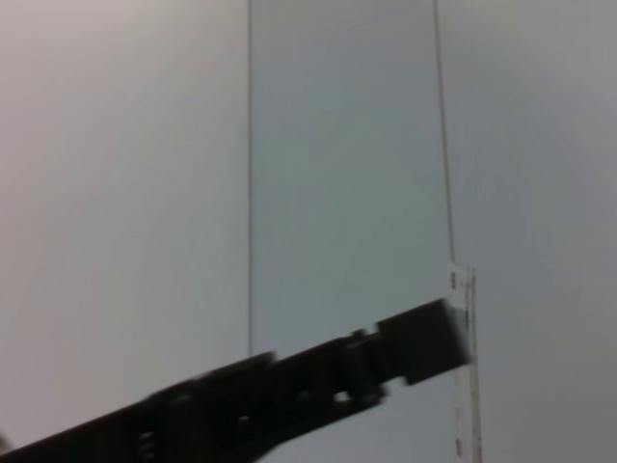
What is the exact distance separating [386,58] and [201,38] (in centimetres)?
35.8

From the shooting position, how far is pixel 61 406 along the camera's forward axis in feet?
2.281

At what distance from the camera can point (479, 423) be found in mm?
505

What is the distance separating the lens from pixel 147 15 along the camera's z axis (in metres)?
0.828

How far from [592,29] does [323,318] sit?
40.8 cm

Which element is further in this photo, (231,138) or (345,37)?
(231,138)

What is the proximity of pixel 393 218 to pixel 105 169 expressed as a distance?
39.3 centimetres

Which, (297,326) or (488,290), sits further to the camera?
(297,326)

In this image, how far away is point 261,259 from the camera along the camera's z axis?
0.817 meters

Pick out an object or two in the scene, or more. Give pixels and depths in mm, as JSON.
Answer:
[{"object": "ruler", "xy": [465, 385], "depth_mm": 520}]

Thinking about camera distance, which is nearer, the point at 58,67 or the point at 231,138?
the point at 58,67

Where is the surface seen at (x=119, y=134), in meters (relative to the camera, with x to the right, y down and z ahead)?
(-0.260, -0.131, 0.780)

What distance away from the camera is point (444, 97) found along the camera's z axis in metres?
0.561

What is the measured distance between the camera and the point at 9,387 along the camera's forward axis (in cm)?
66.7

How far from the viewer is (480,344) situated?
0.510 metres

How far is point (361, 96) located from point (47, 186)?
0.396 metres

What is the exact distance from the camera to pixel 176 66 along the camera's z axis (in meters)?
0.841

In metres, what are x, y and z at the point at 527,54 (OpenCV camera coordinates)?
(0.178, -0.149, 0.492)
